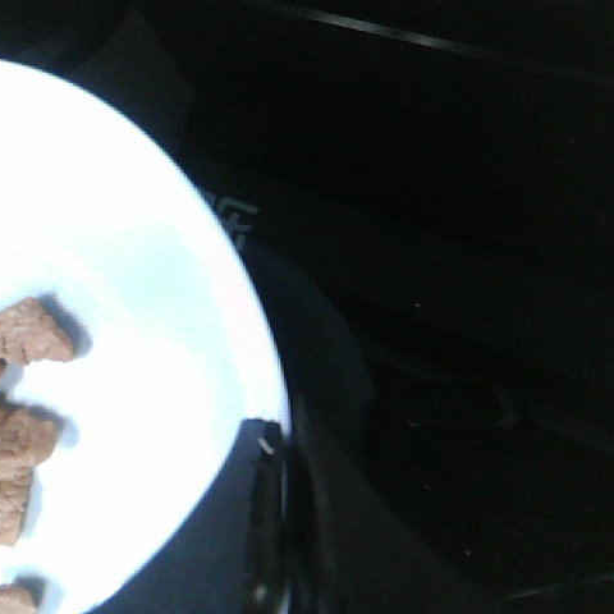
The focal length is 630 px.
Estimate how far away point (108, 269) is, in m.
0.14
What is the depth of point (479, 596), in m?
0.06
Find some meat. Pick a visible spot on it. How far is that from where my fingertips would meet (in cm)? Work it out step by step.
Where the fingertips would meet: pixel (289, 465), depth ~ 11.7 cm
Meat: pixel (23, 335), depth ~ 14.5 cm
Ahead = object depth - fingertip depth = 14.5 - 11.7 = 2.8 cm
Right of the fingertips ~ -6.0 cm
Down from the fingertips ~ -2.2 cm
Straight-line distance = sqrt(ahead**2 + right**2 + down**2) = sqrt(2.8**2 + (-6.0)**2 + (-2.2)**2) = 7.0 cm
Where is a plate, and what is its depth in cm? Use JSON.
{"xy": [14, 182], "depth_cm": 14.1}
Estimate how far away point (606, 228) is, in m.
0.17
